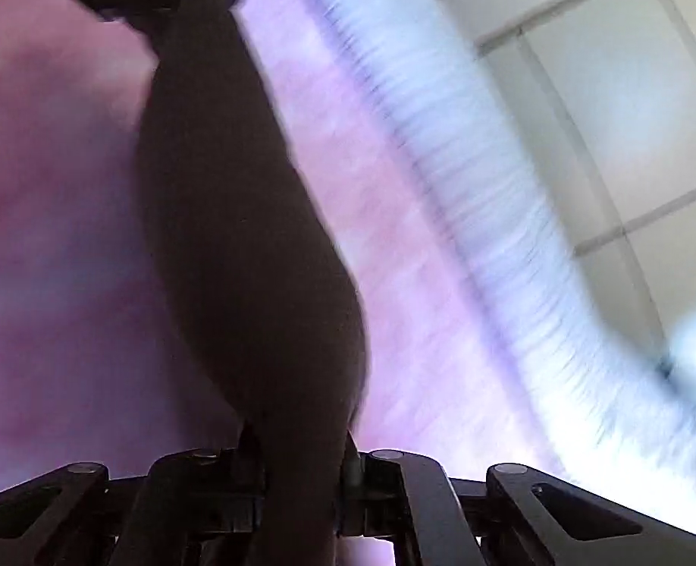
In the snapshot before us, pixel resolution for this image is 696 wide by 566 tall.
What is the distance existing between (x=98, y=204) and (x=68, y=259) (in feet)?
0.147

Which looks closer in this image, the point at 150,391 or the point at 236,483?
the point at 236,483

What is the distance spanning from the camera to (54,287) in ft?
0.831

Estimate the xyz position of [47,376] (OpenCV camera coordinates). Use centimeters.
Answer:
(-13.4, 4.2, 23.0)

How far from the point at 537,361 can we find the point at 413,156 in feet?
1.019

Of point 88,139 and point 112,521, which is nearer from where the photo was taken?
point 112,521

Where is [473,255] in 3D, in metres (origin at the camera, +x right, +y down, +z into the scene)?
(0.162, -0.036, 0.730)

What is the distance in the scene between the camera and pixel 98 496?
0.078 meters

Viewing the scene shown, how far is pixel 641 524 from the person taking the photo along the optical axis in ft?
0.232

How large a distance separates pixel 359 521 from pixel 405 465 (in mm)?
13

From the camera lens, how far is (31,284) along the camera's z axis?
24.2 centimetres

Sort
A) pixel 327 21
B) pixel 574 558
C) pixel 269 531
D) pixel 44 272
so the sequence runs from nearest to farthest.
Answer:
pixel 574 558 → pixel 269 531 → pixel 44 272 → pixel 327 21

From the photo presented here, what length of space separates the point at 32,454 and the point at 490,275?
61.7 centimetres

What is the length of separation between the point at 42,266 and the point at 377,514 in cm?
22.6

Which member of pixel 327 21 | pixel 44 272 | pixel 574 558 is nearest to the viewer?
pixel 574 558

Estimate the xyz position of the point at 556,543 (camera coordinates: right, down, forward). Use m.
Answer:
(0.029, 0.034, 0.068)

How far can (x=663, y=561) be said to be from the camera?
61 millimetres

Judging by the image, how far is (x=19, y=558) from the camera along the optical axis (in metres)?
0.057

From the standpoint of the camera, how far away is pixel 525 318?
0.731 meters

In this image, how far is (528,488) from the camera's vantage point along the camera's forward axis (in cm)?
8.3

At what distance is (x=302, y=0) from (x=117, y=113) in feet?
1.573

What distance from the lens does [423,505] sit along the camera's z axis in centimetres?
7.9

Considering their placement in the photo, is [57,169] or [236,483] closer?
[236,483]
